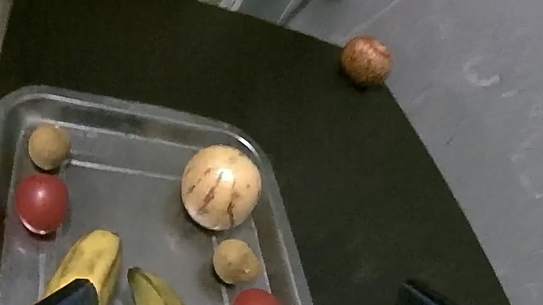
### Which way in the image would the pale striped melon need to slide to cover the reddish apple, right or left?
Right.

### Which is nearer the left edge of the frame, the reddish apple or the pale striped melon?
The pale striped melon.

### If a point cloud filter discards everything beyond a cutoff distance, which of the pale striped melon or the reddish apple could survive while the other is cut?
The pale striped melon.

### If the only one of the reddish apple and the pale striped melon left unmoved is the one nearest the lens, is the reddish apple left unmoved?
No.

